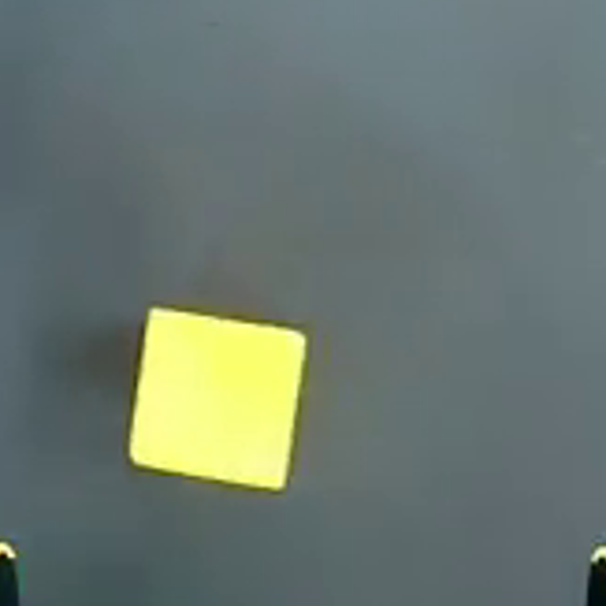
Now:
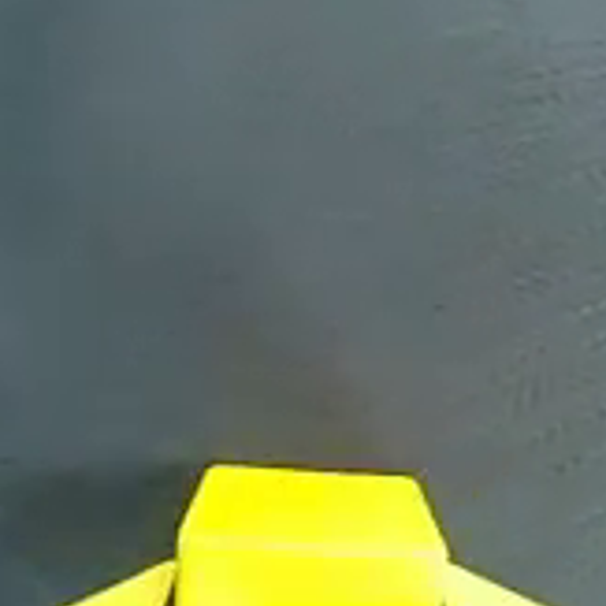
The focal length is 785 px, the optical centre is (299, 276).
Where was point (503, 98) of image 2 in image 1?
[294, 96]
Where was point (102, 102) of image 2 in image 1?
[55, 124]
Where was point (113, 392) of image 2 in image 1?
[70, 297]
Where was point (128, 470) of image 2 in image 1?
[81, 347]
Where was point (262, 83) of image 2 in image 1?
[148, 104]
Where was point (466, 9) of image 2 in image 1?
[268, 46]
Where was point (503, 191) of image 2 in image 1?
[298, 152]
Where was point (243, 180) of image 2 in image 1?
[140, 162]
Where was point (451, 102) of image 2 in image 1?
[262, 102]
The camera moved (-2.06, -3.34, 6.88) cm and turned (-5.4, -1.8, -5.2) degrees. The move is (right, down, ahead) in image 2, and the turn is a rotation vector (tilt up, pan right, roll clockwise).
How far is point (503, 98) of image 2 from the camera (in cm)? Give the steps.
Match in image 1: (294, 96)
Lens distortion: too large to triangulate
Depth by eye ≈ 10.9 cm
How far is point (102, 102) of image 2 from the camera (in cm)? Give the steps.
Match in image 1: (55, 124)
Lens distortion: too large to triangulate
Depth by eye ≈ 11.1 cm
